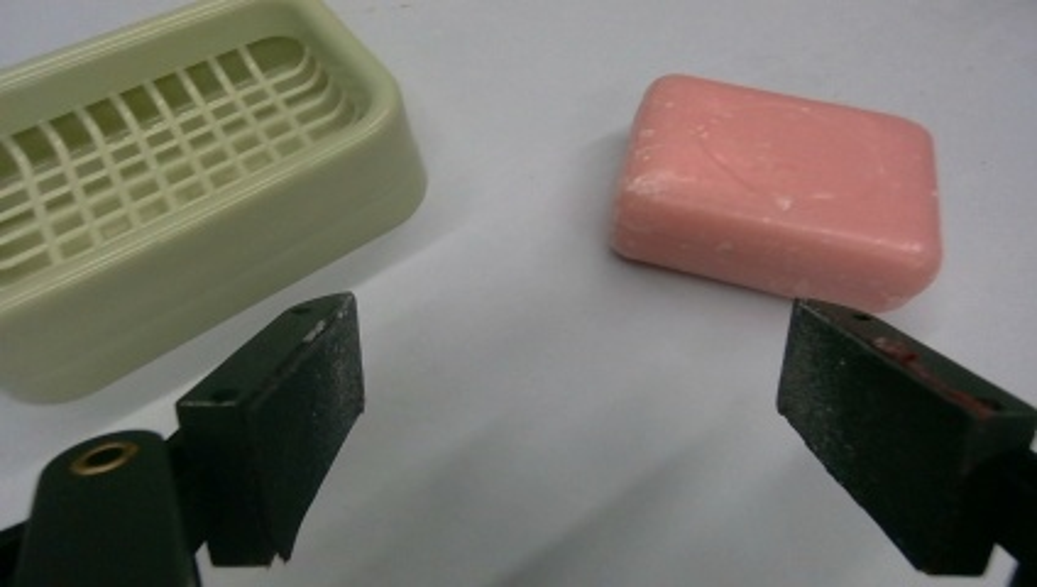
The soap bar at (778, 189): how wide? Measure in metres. The real-world width of the soap bar at (778, 189) is close to 0.074 metres.
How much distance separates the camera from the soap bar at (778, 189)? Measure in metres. The camera's distance to the soap bar at (778, 189) comes out to 0.127 metres.
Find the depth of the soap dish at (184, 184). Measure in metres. From where the picture was taken, the soap dish at (184, 184) is about 0.144 metres away.
